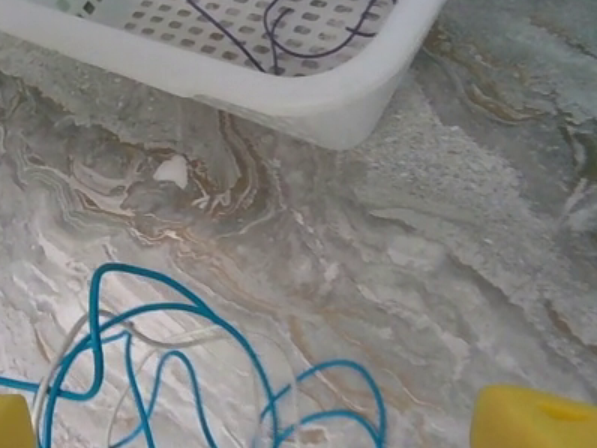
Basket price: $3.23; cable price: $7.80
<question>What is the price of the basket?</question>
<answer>The basket costs $3.23.</answer>
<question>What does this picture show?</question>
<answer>It shows loose blue and white cables on a grey marbled surface beside a white plastic basket holding a dark cable, with yellow gripper tips at the bottom edge.</answer>
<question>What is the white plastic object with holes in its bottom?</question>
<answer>A basket</answer>
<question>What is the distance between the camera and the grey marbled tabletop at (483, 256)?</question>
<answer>10.0 inches.</answer>
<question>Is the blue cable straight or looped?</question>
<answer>Looped</answer>
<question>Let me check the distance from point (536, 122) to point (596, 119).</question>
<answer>0.9 inches.</answer>
